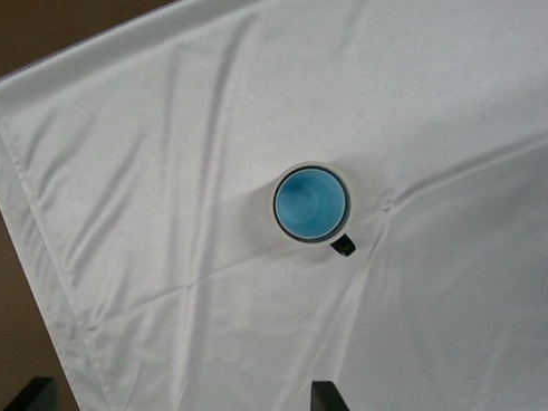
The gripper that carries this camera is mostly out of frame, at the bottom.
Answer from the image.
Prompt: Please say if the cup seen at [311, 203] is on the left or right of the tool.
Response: right

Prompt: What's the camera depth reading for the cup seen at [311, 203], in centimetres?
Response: approximately 54.7cm

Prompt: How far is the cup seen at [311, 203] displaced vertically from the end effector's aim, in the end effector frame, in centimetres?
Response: up: 7.0cm

